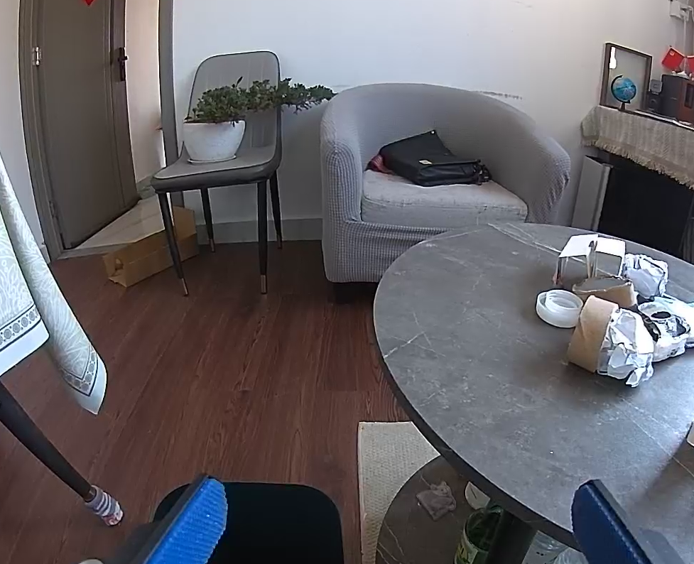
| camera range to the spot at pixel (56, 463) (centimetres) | 56 |
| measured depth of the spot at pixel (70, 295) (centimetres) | 156 |
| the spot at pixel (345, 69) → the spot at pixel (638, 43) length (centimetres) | 126 |
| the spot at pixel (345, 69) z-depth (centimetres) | 156 |
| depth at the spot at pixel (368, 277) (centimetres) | 126 |
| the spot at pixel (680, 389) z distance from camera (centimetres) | 23 |
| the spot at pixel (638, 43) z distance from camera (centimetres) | 137 |
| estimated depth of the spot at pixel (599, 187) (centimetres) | 146 |
